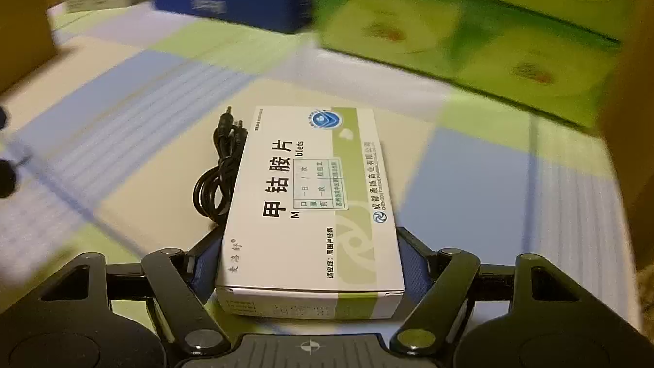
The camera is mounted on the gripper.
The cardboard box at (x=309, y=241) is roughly sixty-three millimetres across.
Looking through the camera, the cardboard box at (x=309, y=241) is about one hundred twenty-seven millimetres away.
